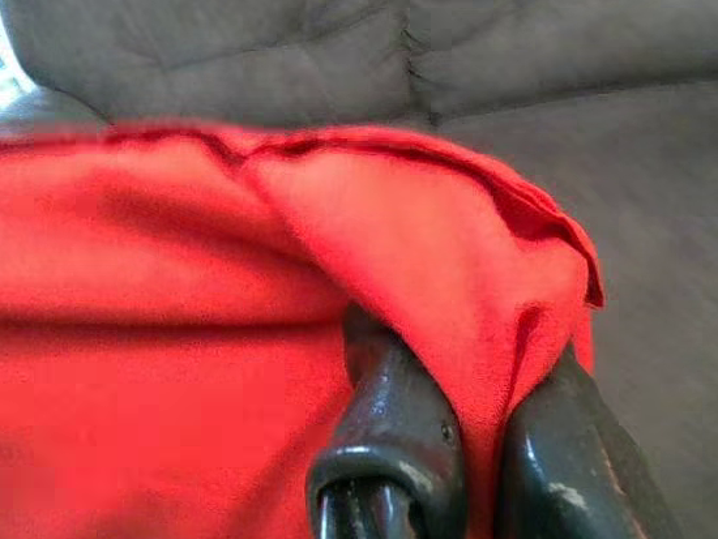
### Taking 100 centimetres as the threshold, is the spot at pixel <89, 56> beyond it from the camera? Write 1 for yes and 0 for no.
0

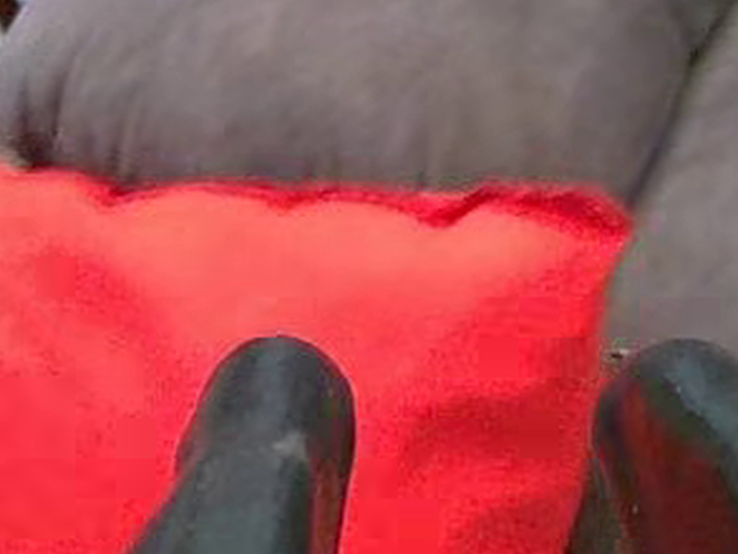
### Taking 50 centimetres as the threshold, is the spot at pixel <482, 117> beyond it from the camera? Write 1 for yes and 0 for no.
0

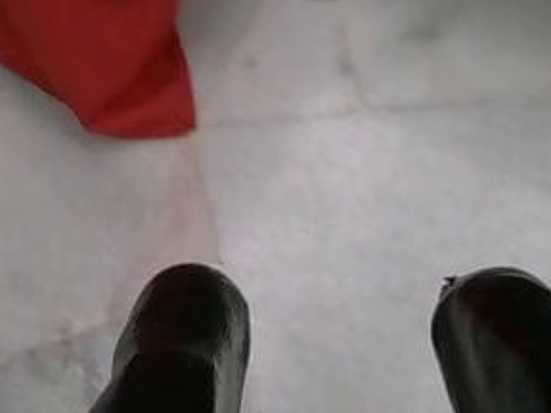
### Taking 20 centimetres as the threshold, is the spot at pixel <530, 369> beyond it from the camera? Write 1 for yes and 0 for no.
0

